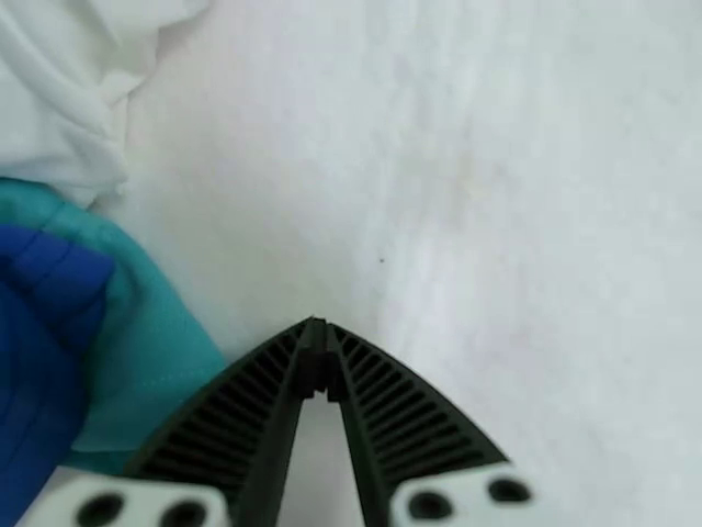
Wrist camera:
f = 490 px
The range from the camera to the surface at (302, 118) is 5.3 in.
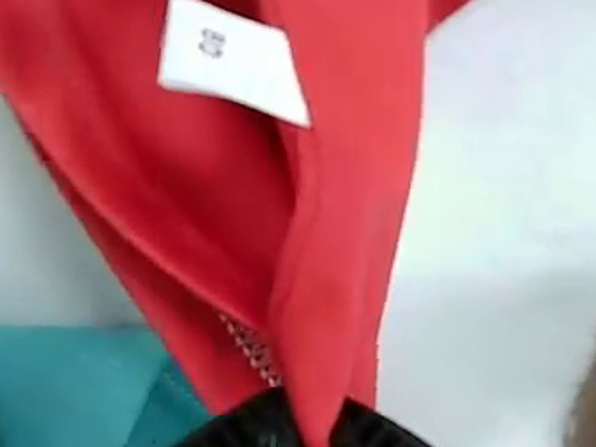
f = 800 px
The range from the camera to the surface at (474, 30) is 6.8 in.
